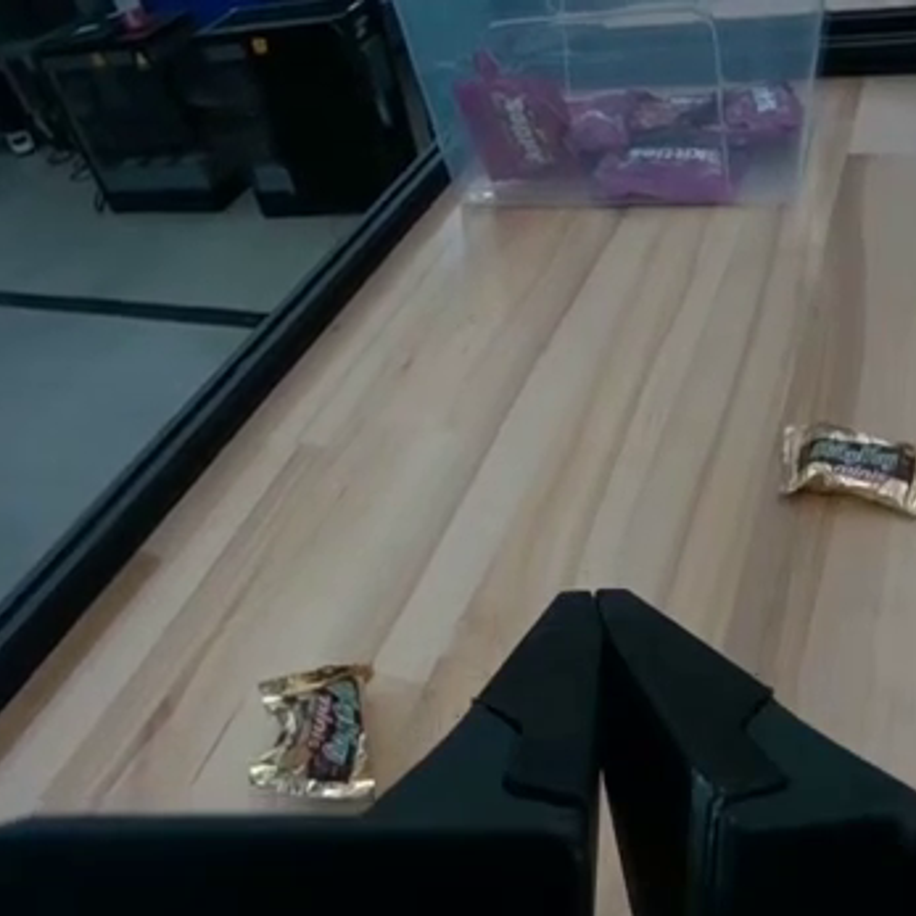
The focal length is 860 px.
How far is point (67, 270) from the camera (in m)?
2.67
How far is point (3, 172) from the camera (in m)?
3.44
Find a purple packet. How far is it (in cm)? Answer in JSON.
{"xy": [650, 172], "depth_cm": 48.9}
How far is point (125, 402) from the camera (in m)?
2.05
